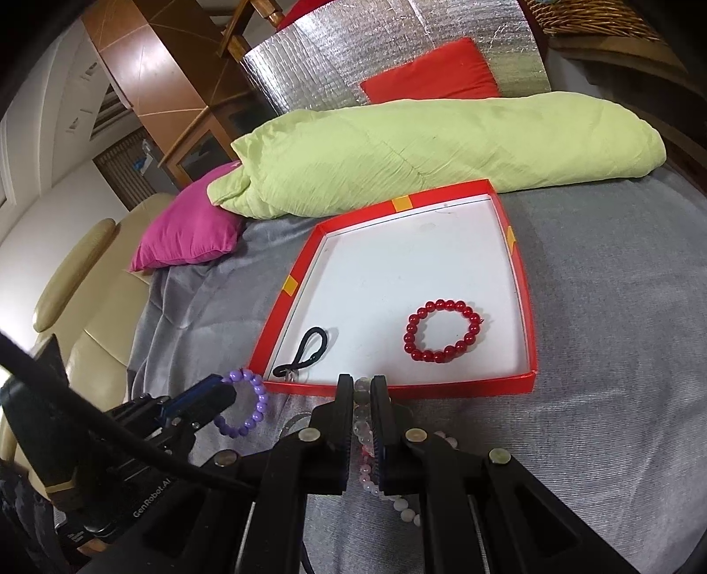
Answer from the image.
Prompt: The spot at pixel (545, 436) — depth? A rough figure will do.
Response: 13 cm.

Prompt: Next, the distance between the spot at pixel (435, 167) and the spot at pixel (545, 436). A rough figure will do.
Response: About 34 cm.

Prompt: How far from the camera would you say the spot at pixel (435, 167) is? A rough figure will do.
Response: The camera is 32 cm from the spot at pixel (435, 167).

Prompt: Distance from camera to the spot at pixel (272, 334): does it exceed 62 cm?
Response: No

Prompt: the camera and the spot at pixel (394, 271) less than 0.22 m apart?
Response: No

